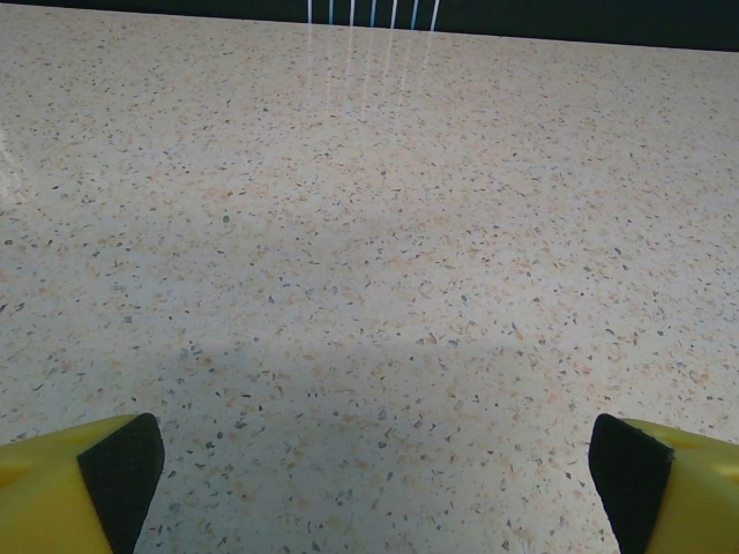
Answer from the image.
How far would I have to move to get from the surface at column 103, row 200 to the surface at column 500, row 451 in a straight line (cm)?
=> about 22.5 cm
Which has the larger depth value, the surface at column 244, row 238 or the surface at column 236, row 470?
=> the surface at column 244, row 238
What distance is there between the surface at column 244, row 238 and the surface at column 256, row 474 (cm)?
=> about 11.4 cm
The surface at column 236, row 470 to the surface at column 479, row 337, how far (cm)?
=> about 11.3 cm
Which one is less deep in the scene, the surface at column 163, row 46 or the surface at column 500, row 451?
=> the surface at column 500, row 451
